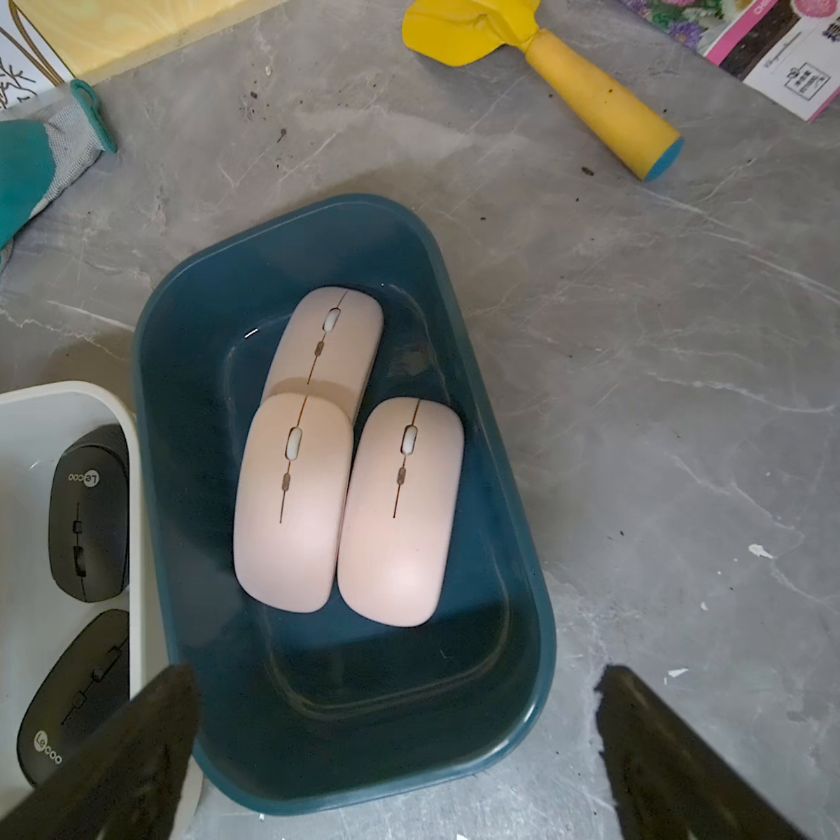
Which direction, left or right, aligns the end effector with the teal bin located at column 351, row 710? left
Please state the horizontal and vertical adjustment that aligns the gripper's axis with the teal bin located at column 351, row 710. left by 0.7 in and down by 5.7 in
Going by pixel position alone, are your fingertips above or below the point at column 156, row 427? below
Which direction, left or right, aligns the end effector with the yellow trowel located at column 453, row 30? right
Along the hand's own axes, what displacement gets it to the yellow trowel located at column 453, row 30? right by 1.6 in, up by 6.3 in and forward by 11.9 in
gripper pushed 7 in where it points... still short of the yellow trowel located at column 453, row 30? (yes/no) yes
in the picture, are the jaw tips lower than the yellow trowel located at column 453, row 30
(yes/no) yes
